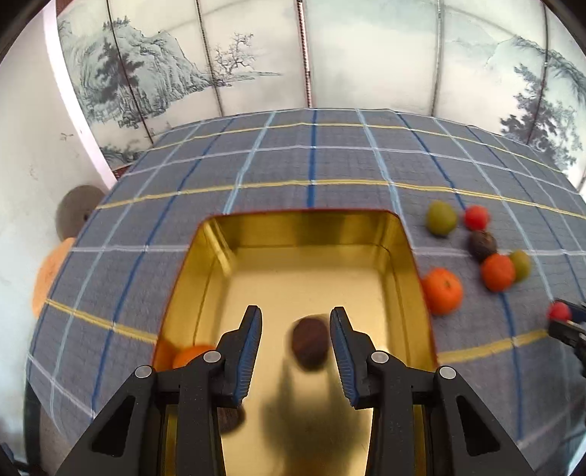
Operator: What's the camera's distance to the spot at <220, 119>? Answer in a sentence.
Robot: That's 21.6 inches.
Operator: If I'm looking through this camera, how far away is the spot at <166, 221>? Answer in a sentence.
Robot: I'd estimate 11.2 inches.
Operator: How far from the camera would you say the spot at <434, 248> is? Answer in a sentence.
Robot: The depth is 8.3 inches.
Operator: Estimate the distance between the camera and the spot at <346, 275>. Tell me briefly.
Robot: 8.0 inches.
